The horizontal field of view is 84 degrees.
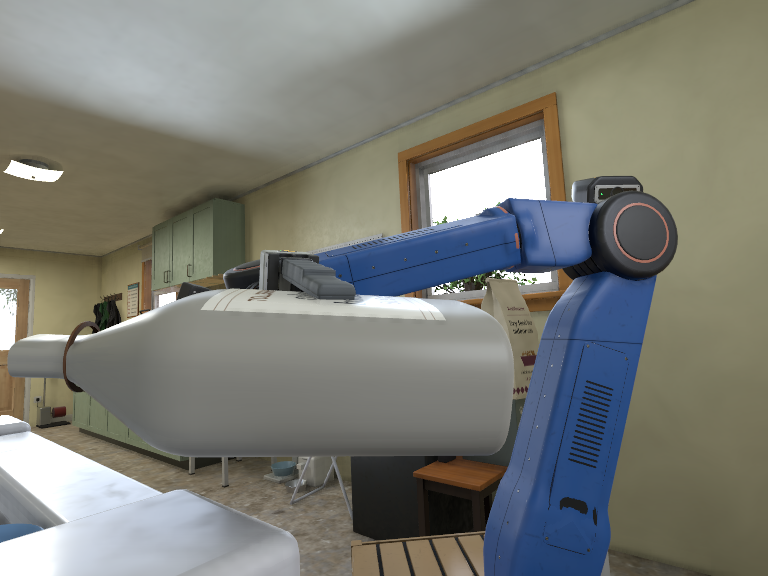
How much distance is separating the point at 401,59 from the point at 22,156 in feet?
9.380

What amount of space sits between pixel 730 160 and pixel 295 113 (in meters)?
2.246

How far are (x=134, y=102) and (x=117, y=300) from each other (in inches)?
174.19

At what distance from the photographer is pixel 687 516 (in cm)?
176.6

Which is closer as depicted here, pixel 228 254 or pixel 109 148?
pixel 109 148

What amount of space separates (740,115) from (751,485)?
1461 mm

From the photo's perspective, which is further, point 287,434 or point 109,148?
point 109,148

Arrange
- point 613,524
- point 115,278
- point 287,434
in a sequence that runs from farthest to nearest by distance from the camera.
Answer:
point 115,278 → point 613,524 → point 287,434

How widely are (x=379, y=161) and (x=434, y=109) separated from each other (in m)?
0.518

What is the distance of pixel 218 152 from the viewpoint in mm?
3166

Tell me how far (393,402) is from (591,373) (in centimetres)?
41.5

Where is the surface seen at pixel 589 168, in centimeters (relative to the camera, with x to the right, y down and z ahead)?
(100.5, -58.4, 208.8)

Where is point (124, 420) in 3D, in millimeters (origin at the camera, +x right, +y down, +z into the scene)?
(-135, 69, 222)

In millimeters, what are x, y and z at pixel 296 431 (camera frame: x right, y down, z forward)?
(-44, 72, 216)

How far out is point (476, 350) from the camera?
0.231 m

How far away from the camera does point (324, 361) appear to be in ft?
0.707

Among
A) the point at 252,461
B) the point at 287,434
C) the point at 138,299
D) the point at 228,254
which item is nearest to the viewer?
the point at 287,434

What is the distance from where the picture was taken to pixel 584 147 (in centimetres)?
210.8

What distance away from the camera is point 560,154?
216.2 centimetres

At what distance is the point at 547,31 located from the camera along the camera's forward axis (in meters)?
2.030

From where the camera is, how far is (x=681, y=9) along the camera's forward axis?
1878mm

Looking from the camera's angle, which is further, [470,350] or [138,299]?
[138,299]

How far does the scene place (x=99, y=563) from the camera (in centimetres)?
18.8
